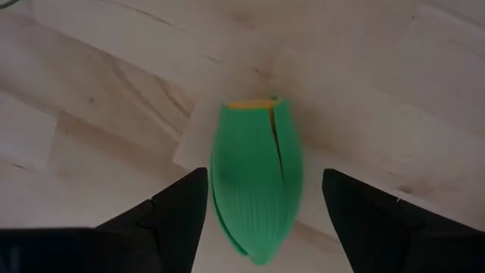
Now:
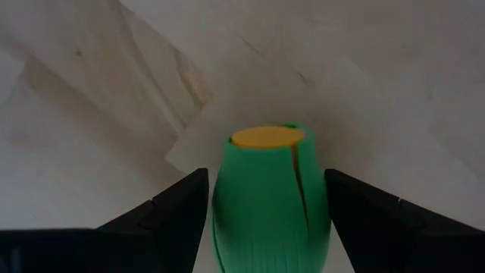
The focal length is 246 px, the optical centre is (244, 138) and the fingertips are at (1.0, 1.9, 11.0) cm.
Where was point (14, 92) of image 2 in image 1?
[54, 142]
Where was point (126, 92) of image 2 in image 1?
[131, 120]
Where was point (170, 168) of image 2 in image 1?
[176, 168]
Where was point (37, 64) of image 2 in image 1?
[65, 116]
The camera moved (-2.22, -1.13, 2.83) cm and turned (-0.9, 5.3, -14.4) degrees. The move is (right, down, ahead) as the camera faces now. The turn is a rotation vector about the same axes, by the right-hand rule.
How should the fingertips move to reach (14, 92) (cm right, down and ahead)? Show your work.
Same point in image 1: (54, 142)
Lens distortion: small
Corrected for the turn = (54, 142) rotated by (0.9, -5.3, 14.4) degrees = (21, 84)
Disparity in y = 84 − 92 = -8 px, too small to triangulate
Depth ≈ 12.3 cm
Right of the camera ≈ -11.7 cm
Down from the camera ≈ -2.3 cm
From the fingertips = (right, down, depth) − fingertips = (-11.7, -2.3, 12.3) − (1.0, 1.9, 11.0) = (-12.7, -4.2, 1.3) cm
Between the fingers? no
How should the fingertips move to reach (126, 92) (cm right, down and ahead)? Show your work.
Same point in image 1: (131, 120)
Lens distortion: small
Corrected for the turn = (131, 120) rotated by (0.9, -5.3, 14.4) degrees = (111, 83)
Disparity in x = 111 − 126 = -15 px
Pixels from centre = 111 − 244 = -133 px
Depth = (focal length × move right − pixels from centre × move ahead) / disparity = (246 × (-2.22) − (-133) × 2.83) / (-15) = (-546.12 − (-376.39)) / (-15) = -169.73 / (-15) = 11.3 cm
Right of the camera = (x − centre x) × depth / focal length = (126 − 244) × 11.3 / 246 = -5.4 cm
Down from the camera = (y − centre y) × depth / focal length = (92 − 138) × 11.3 / 246 = -2.1 cm
From the fingertips = (right, down, depth) − fingertips = (-5.4, -2.1, 11.3) − (1.0, 1.9, 11.0) = (-6.4, -4.0, 0.3) cm
Between the fingers? no
